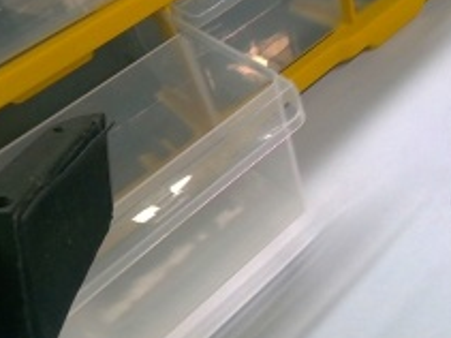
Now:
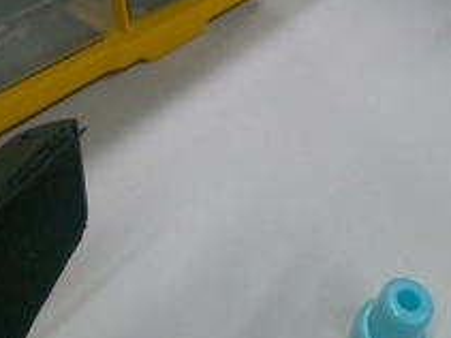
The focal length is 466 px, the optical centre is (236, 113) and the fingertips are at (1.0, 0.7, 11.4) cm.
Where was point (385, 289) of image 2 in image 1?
out of view
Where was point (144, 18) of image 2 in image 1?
[365, 7]
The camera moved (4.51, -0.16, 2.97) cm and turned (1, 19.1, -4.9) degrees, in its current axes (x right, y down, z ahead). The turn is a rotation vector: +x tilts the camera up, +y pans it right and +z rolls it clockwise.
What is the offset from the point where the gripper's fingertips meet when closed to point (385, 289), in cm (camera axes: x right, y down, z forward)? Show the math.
In image 1: out of view, so can't triangulate
Estimated depth ~ 16.1 cm
Right of the camera = (x - centre x) * depth / focal length = (385 - 236) * 16.1 / 466 = 5.1 cm
Down from the camera = (y - centre y) * depth / focal length = (289 - 113) * 16.1 / 466 = 6.1 cm
From the fingertips = (right, down, depth) - fingertips = (5.1, 6.1, 16.1) - (1.0, 0.7, 11.4) = (4.1, 5.4, 4.7) cm
Would closing now pinch that exact spot? no
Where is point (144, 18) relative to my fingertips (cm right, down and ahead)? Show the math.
In image 1: (365, 7)
Lens distortion: small
Without the rotation = (365, 7) rotated by (-1, -19.1, 4.9) degrees = (214, 24)
Shift in x = 214 - 144 = 70 px
Pixels from centre = 214 - 236 = -22 px
Depth = (focal length * move right - pixels from centre * move ahead) / shift = (466 * 4.51 - (-22) * 2.97) / 70 = (2101.66 - (-65.34)) / 70 = 2167 / 70 = 31.0 cm
Right of the camera = (x - centre x) * depth / focal length = (144 - 236) * 31.0 / 466 = -6.1 cm
Down from the camera = (y - centre y) * depth / focal length = (18 - 113) * 31.0 / 466 = -6.3 cm
From the fingertips = (right, down, depth) - fingertips = (-6.1, -6.3, 31.0) - (1.0, 0.7, 11.4) = (-7.1, -7.0, 19.6) cm
Would closing now pinch that exact spot? no
